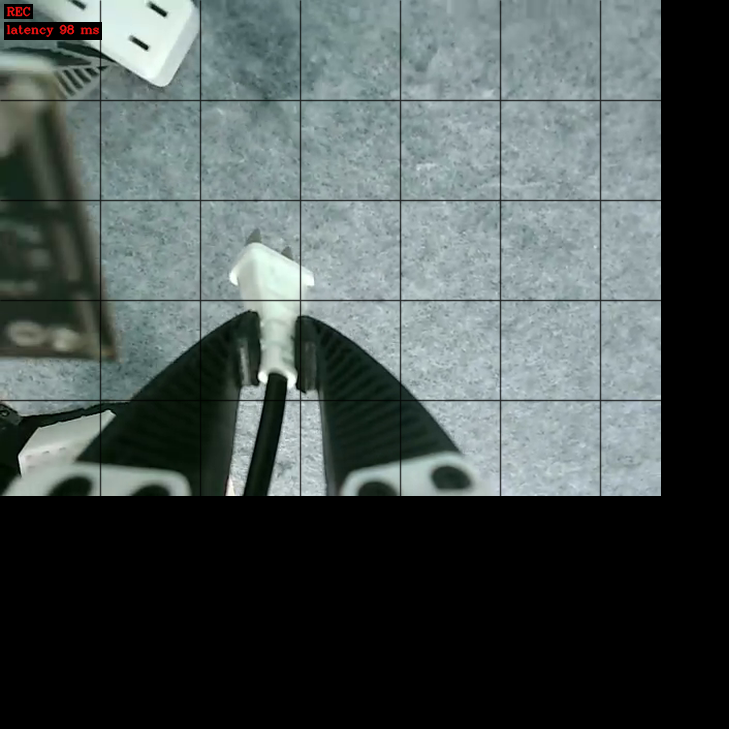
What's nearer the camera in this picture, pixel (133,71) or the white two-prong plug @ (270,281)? The white two-prong plug @ (270,281)
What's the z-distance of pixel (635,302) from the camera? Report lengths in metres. 0.216 m
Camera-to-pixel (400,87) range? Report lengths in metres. 0.177 m
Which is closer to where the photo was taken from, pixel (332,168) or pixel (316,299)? Pixel (332,168)
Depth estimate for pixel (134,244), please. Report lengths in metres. 0.211 m
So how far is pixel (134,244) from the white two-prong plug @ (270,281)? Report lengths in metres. 0.101 m
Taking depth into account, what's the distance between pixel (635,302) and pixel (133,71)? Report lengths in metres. 0.232 m
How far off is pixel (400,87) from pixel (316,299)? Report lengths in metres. 0.101 m
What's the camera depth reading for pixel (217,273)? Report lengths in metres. 0.216 m
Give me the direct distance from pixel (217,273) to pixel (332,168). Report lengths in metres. 0.073 m
